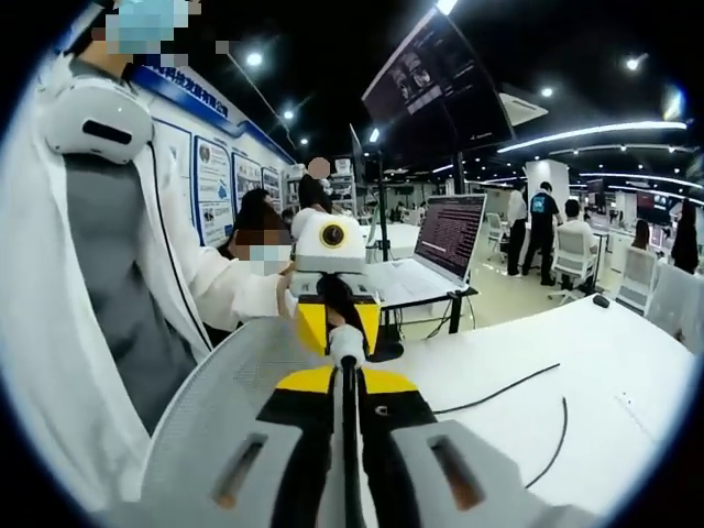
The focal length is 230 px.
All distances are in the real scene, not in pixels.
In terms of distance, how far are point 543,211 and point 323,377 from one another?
12.479 ft

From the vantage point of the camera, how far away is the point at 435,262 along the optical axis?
0.69 m

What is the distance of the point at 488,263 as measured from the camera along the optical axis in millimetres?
3839

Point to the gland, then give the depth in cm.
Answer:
(347,344), 12.5 cm

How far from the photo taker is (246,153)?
97.87 inches

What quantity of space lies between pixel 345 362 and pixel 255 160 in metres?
3.30

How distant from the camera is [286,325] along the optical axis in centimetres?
34.9

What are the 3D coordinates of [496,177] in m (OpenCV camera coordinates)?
(3.440, -2.083, 4.436)

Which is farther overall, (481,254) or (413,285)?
(481,254)

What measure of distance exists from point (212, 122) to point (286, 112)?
1.58 m

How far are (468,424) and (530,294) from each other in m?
2.96

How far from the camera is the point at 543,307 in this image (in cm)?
195.0

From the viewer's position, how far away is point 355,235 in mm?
249

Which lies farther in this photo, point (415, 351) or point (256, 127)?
point (256, 127)

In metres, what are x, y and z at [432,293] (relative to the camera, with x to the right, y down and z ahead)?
(0.200, 0.069, 0.545)

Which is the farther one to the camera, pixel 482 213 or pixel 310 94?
pixel 310 94

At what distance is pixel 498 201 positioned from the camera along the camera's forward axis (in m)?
4.40

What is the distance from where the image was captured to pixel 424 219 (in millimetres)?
815
